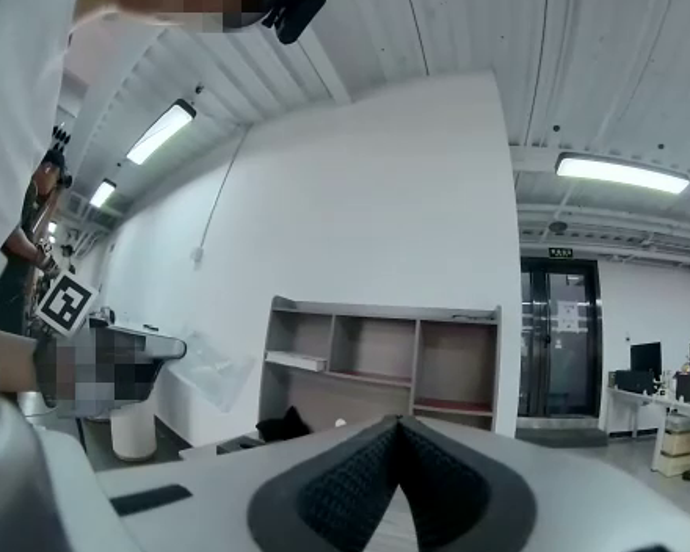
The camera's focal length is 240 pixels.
| pixel <530, 181> distance to camera | 188.5cm. |
| distance between pixel <510, 295> and pixel <530, 181> | 203.6cm. |
| foreground pick, pixel <510, 295> vs pixel <468, 126> | Pixel <510, 295>. |
| depth reading for pixel <215, 326> | 137.5cm. |
